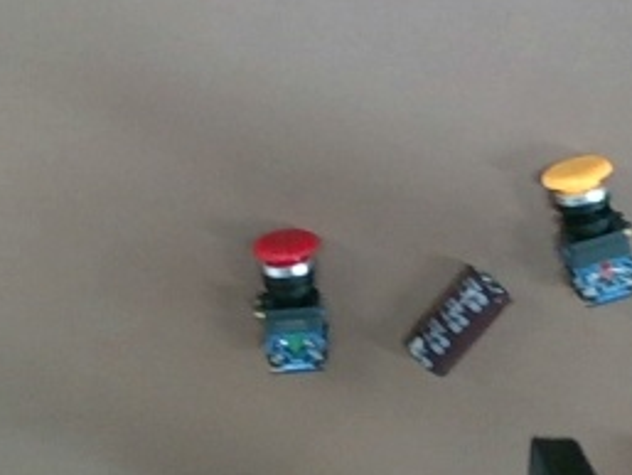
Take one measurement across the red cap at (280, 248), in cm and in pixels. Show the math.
Real size ≈ 3.5 cm
Edges: (254, 248), (316, 248)
Apparent size = 316 - 254 = 62 px
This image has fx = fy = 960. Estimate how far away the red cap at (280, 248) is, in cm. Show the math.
Distance = focal length · real size / apparent size = 960 · 3.5 / 62 = 54.2 cm
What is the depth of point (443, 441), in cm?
58.2
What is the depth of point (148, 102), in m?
0.556
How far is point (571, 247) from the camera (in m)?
0.533
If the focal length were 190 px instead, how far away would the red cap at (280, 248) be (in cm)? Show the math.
Distance = focal length · real size / apparent size = 190 · 3.5 / 62 = 10.7 cm
